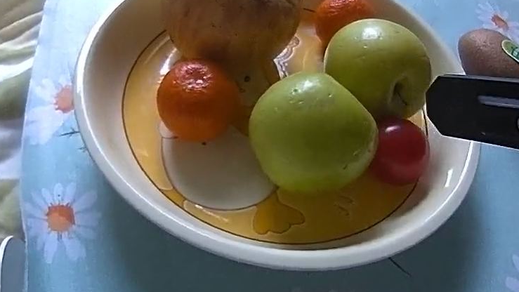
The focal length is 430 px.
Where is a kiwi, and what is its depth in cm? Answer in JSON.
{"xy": [482, 50], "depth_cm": 23.4}
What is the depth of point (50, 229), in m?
0.184
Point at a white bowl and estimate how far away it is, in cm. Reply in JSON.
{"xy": [130, 24], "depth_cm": 21.8}
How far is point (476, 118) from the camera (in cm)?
10.7
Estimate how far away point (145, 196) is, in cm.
15.8
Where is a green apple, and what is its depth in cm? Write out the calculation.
Location: (314, 139)
Opposite edges: (265, 91), (354, 180)
Apparent size = √((354 − 265)² + (180 − 91)²) = 126 px
True size ≈ 4.9 cm
Distance = focal length × true size / apparent size = 430 × 4.9 / 126 = 16.7 cm
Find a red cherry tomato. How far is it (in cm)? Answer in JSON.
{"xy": [399, 161], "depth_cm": 18.2}
